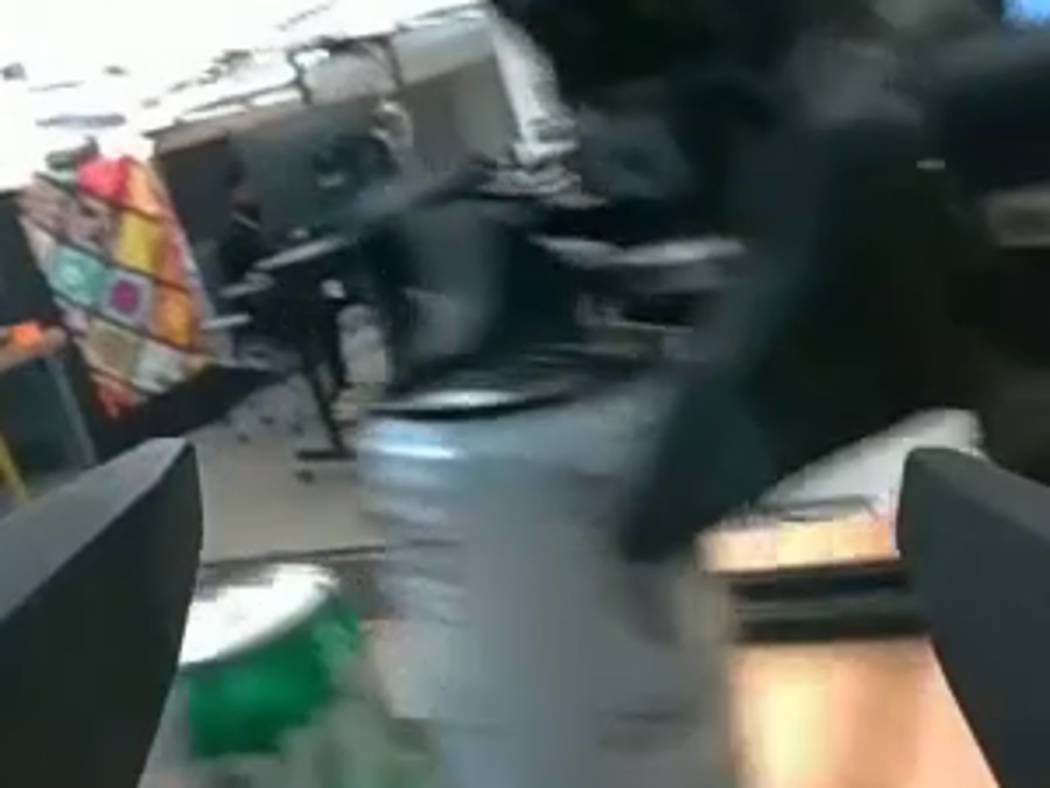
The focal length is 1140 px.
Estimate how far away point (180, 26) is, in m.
5.08
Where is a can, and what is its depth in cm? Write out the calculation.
Pixel: (568, 639)
Opposite edges: (410, 677), (729, 615)
Apparent size = sqrt((729 - 410)^2 + (677 - 615)^2) = 325 px
Real size ≈ 5.4 cm
Depth = focal length * real size / apparent size = 1140 * 5.4 / 325 = 18.9 cm
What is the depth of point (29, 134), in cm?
493.4
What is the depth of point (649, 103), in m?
0.24
